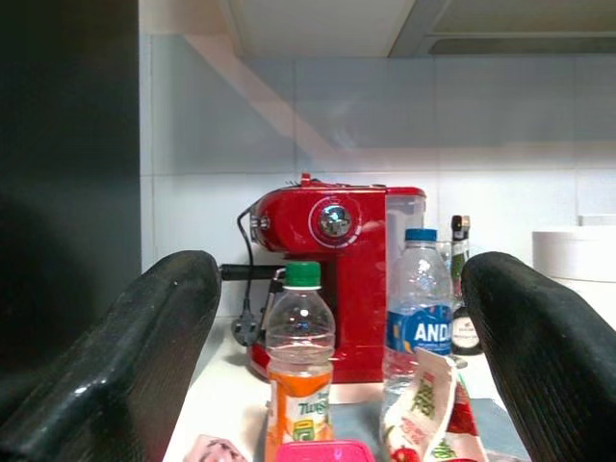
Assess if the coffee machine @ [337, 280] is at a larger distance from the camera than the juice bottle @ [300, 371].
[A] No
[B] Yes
[B]
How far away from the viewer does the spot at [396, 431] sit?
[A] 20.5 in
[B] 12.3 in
[B]
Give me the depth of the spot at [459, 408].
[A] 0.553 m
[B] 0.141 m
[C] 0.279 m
[C]
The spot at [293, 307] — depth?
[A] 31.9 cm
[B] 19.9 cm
[A]
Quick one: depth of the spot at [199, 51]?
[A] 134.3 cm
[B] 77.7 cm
[B]
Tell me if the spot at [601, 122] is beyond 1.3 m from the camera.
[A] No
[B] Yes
[A]
